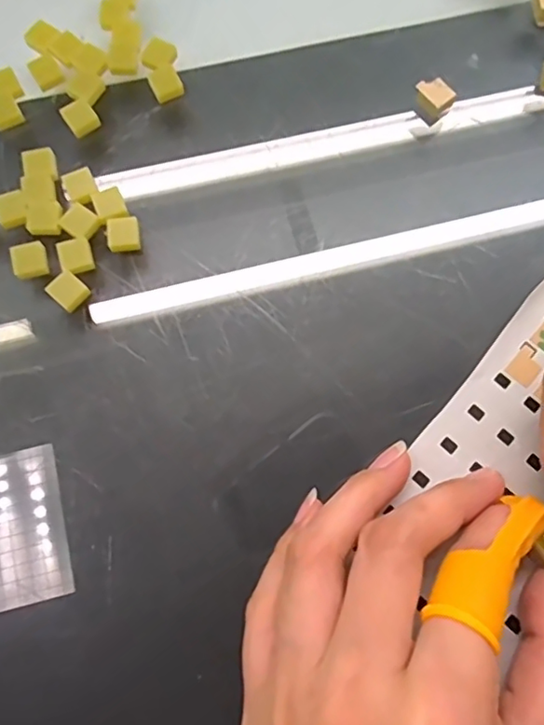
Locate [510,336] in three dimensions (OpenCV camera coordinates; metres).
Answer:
(0.081, -0.009, 0.196)

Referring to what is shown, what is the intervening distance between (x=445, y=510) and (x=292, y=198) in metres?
0.910

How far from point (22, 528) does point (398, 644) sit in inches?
96.92

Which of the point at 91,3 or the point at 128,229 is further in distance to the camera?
the point at 91,3

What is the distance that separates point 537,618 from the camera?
161mm

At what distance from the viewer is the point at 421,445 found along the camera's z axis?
18.8cm

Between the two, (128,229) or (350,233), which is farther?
(350,233)

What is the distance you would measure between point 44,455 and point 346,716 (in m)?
2.476

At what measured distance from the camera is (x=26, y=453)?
2340 mm

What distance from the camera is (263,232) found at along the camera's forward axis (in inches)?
40.68

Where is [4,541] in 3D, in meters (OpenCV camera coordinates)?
(-1.054, 0.706, 2.270)

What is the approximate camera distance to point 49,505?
7.710ft

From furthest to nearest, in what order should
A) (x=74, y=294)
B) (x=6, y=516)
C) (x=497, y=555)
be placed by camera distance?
(x=6, y=516), (x=74, y=294), (x=497, y=555)

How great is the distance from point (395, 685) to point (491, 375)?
103mm

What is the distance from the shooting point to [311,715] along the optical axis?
13.7 centimetres

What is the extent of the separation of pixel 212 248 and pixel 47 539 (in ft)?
5.771

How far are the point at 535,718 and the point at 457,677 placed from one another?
0.037 meters

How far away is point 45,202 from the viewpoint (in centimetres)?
20.2

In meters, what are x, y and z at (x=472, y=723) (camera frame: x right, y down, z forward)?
(0.043, 0.078, 0.124)

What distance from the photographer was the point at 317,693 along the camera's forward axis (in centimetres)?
13.8

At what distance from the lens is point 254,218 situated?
1025 mm

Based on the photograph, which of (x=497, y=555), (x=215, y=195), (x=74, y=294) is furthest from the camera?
(x=215, y=195)

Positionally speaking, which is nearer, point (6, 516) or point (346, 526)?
point (346, 526)
